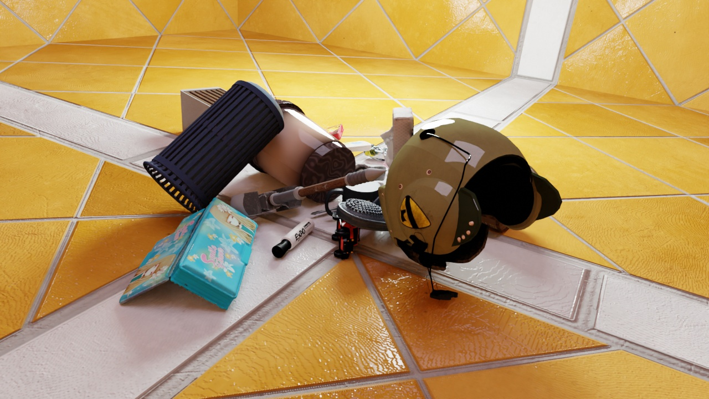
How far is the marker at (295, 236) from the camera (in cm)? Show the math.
Edge pixels: (273, 255), (312, 221)
Physical span across the view ≈ 9.2 cm
Span in the image = √((312 - 273)² + (255 - 221)²) = 52 px
Focal length ≈ 510 px
Depth = focal length · physical span / span in the image = 510 · 9.2 / 52 = 90.2 cm
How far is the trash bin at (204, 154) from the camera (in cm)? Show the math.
Edge pixels: (266, 92), (167, 192)
Physical span across the view ≈ 26.8 cm
Span in the image = √((266 - 167)² + (192 - 92)²) = 141 px
Depth = focal length · physical span / span in the image = 510 · 26.8 / 141 = 96.9 cm
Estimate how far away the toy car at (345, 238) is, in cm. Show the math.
Edge pixels: (342, 218), (342, 259)
Physical span across the view ≈ 7.2 cm
Span in the image = 259 - 218 = 41 px
Depth = focal length · physical span / span in the image = 510 · 7.2 / 41 = 89.6 cm
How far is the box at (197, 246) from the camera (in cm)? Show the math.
Edge pixels: (120, 303), (256, 223)
Physical span across the view ≈ 24.7 cm
Span in the image = √((256 - 120)² + (303 - 223)²) = 158 px
Depth = focal length · physical span / span in the image = 510 · 24.7 / 158 = 79.7 cm
